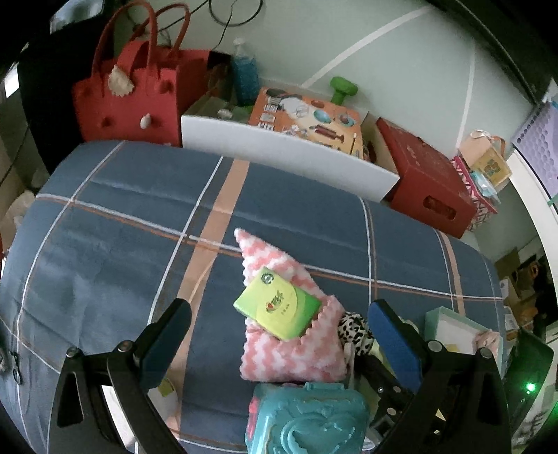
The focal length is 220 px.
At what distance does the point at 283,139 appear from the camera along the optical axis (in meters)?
0.32

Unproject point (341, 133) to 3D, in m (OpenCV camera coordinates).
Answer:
(0.129, -0.215, 0.383)

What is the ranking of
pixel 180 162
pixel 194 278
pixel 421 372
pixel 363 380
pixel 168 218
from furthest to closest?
pixel 180 162 → pixel 168 218 → pixel 194 278 → pixel 363 380 → pixel 421 372

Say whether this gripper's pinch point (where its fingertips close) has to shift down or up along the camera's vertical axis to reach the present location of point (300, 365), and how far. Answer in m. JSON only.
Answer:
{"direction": "down", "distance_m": 0.064}

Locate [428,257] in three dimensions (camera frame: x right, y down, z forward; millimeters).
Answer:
(266, 31, 311)

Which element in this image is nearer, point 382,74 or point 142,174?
point 142,174

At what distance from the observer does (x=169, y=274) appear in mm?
200

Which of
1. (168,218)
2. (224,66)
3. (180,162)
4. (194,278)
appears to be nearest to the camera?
(194,278)

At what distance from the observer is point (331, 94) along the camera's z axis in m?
0.49

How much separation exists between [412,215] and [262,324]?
0.46 m

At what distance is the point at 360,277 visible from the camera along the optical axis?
0.838 ft

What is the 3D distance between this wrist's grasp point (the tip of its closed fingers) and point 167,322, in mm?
70

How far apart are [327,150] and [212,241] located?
0.23 meters

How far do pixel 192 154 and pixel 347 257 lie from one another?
10.79 inches

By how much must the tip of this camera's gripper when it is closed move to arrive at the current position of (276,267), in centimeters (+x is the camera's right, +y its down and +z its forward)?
(-0.1, -0.7, 8.5)

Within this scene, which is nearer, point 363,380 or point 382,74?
point 363,380

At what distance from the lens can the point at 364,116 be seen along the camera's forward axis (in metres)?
0.52

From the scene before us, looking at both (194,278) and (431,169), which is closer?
(194,278)

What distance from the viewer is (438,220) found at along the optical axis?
449mm

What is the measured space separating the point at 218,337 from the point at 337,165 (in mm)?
313

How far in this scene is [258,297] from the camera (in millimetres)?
179

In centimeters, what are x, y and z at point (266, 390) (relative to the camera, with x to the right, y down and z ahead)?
(-0.9, 12.4, 14.5)

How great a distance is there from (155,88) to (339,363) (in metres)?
0.43

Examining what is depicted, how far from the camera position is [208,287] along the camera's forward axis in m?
0.21

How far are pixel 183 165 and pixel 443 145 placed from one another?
783mm

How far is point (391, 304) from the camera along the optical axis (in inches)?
9.67

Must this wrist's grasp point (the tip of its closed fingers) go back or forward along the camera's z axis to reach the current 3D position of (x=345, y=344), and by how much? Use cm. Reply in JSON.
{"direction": "forward", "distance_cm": 2.7}
